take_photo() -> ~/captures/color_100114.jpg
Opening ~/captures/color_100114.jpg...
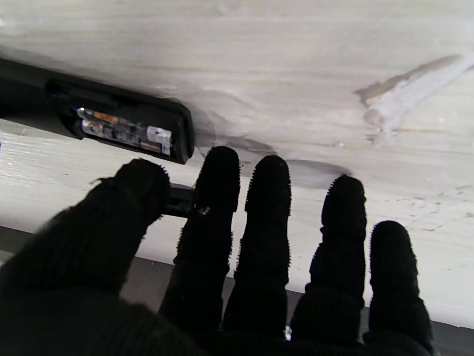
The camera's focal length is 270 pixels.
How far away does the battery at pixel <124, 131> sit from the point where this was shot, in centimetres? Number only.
11.7
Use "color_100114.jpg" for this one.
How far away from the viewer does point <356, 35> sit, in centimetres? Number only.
7.2
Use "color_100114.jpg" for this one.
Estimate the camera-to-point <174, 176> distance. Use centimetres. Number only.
16.9
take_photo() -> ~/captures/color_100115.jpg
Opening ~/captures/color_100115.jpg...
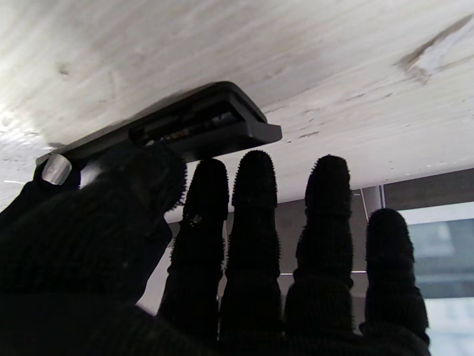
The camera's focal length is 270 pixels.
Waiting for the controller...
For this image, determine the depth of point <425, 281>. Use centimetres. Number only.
46.8
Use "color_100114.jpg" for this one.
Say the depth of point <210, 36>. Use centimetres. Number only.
8.2
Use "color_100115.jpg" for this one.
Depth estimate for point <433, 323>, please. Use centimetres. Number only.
45.6
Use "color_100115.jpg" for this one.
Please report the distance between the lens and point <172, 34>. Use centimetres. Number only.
7.8
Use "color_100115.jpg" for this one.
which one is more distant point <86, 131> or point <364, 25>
point <86, 131>
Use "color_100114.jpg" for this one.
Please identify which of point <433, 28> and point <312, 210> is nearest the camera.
point <433, 28>
